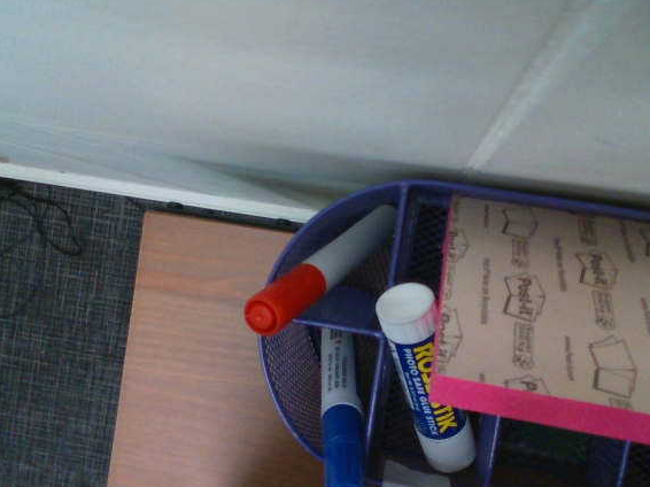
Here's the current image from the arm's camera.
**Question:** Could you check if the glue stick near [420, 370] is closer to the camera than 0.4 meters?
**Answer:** Yes

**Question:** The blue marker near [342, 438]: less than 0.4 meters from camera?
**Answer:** Yes

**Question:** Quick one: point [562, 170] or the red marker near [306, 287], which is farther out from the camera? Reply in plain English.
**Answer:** Of the red marker near [306, 287] and point [562, 170], the one farther from the camera is the red marker near [306, 287].

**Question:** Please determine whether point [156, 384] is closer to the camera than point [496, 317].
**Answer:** No

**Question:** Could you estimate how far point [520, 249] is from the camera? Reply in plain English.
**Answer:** From where the picture was taken, point [520, 249] is about 0.246 meters away.

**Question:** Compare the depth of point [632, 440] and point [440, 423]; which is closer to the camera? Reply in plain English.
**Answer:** Depth-wise, of point [632, 440] and point [440, 423], the nearer is point [632, 440].

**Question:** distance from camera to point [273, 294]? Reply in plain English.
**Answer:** In camera coordinates, point [273, 294] has a depth of 0.232 meters.

